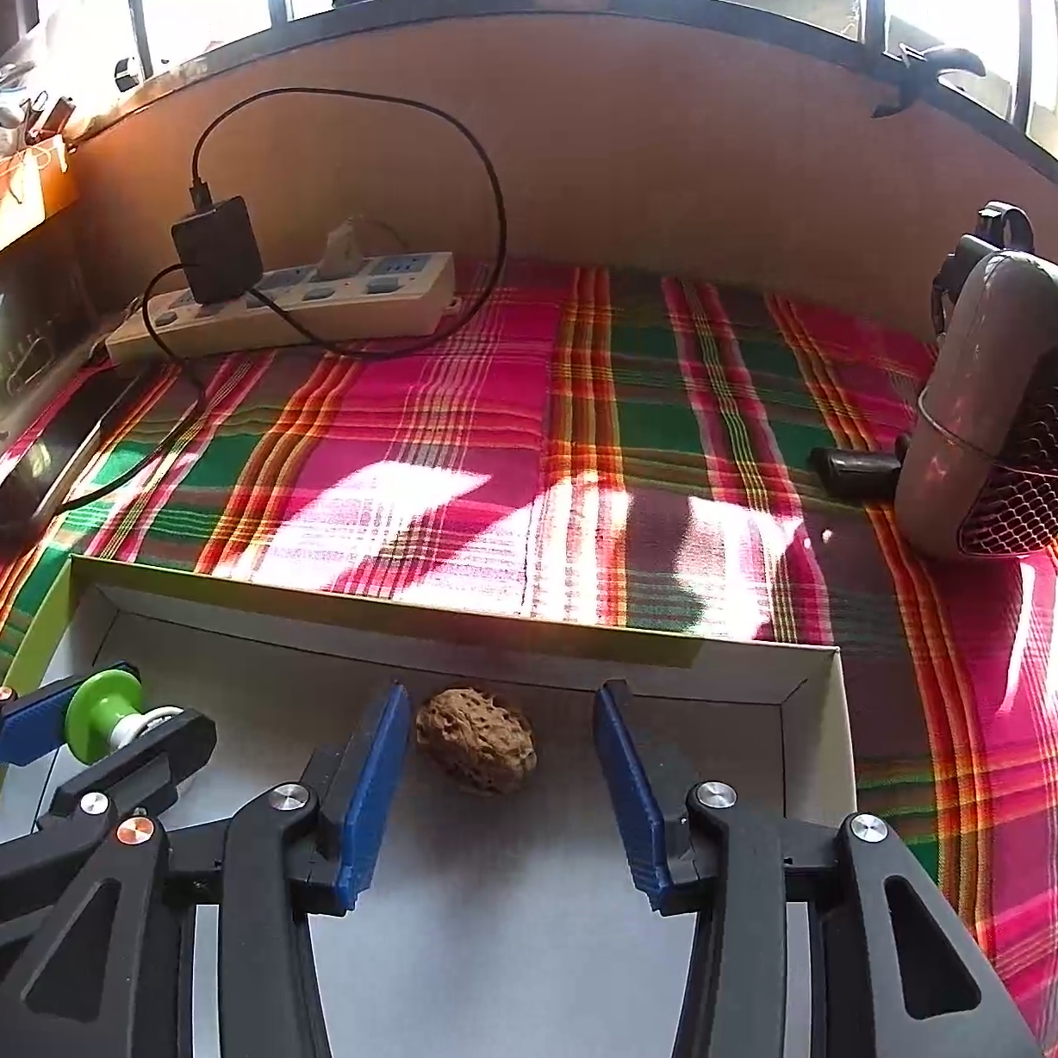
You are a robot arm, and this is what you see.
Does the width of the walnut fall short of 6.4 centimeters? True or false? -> true
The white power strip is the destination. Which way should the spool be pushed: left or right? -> right
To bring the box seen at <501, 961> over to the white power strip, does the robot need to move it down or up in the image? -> up
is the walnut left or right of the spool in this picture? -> right
